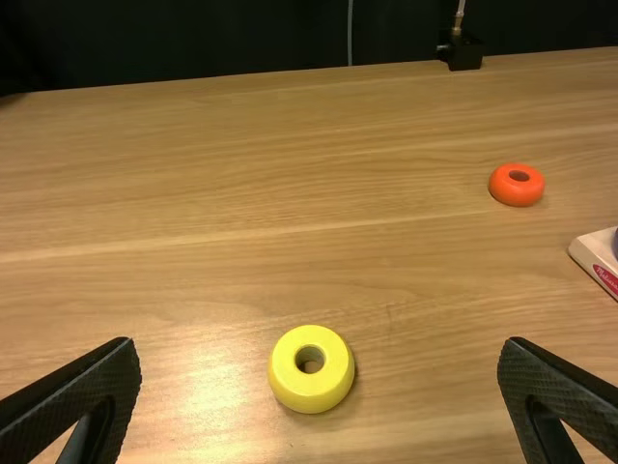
How far is it from point (294, 367) over to point (210, 217)? Measure in mm. Answer in JSON. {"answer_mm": 171}
How far is it from point (37, 250) over to point (593, 81)? Measure in mm. Answer in JSON. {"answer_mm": 665}
How far is it from point (49, 123) over to point (557, 372)? Measure in mm. Answer in JSON. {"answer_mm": 581}
